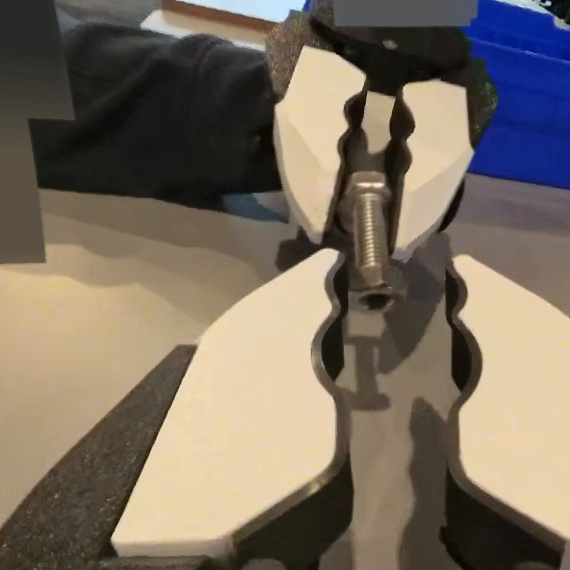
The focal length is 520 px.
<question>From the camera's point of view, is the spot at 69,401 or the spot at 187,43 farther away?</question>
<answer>spot at 187,43</answer>
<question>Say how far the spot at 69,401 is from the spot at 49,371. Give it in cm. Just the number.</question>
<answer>1.7</answer>
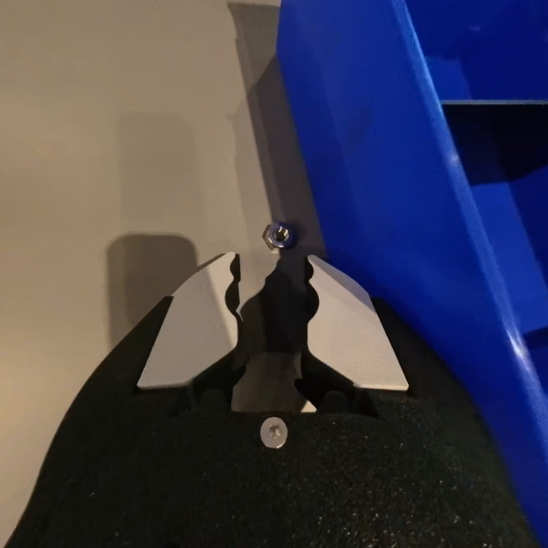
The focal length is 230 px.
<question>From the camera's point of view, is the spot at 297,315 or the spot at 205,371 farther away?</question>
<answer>spot at 297,315</answer>
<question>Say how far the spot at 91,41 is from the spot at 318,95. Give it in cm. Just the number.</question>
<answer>16.1</answer>
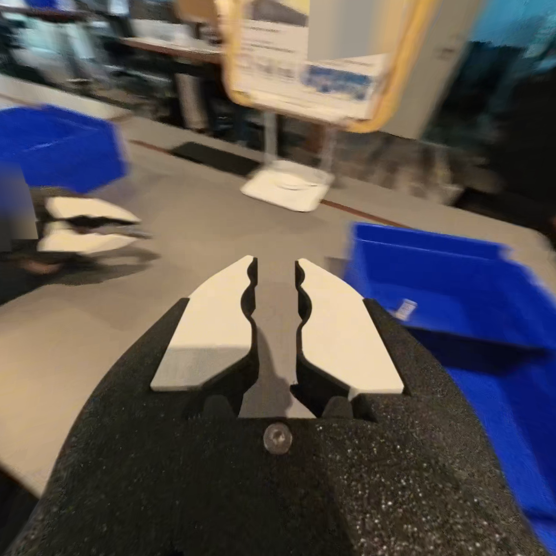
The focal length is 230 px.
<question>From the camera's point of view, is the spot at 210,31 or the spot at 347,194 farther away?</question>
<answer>spot at 210,31</answer>
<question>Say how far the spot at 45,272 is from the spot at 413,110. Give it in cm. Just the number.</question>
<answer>400.2</answer>
